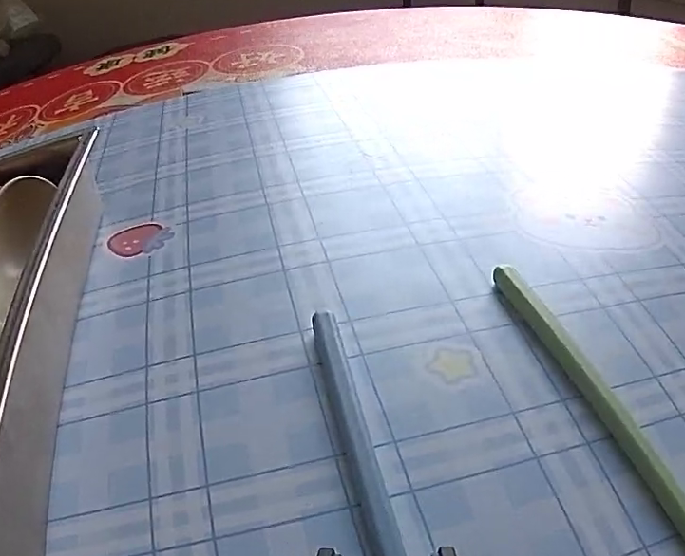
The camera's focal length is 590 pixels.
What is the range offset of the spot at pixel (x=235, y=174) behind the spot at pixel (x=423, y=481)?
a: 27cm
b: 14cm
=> b
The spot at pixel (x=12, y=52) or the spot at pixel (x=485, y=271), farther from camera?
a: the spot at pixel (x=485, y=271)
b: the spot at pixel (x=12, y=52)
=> b
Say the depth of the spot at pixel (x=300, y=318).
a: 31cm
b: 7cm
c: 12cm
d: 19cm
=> d
